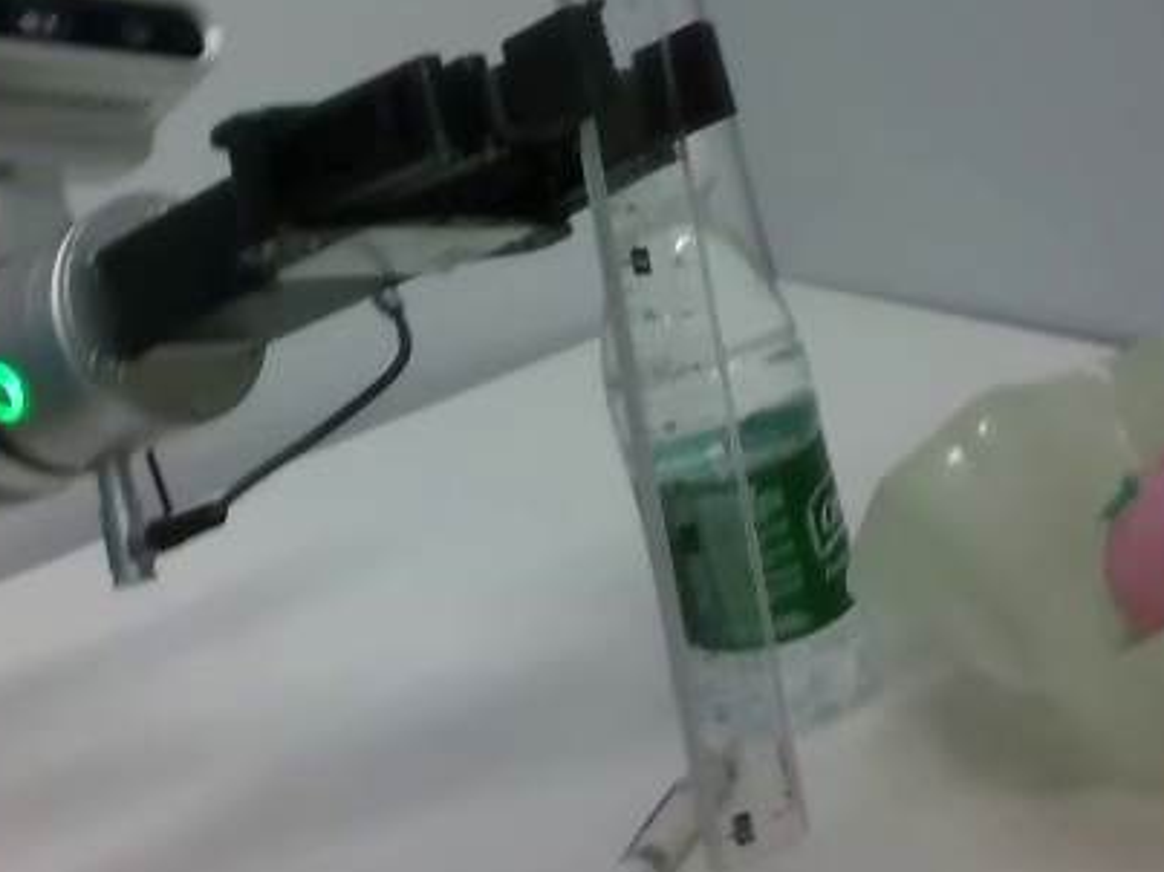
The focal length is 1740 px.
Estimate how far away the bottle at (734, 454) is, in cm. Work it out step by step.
Physical size ≈ 4.9 cm
Edge pixels: (657, 470), (821, 437)
Apparent size = √((821 - 657)² + (470 - 437)²) = 167 px
Distance from the camera = focal length · physical size / apparent size = 1740 · 4.9 / 167 = 51.1 cm
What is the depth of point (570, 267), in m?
0.965
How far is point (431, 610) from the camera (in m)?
0.669
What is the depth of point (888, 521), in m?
0.511
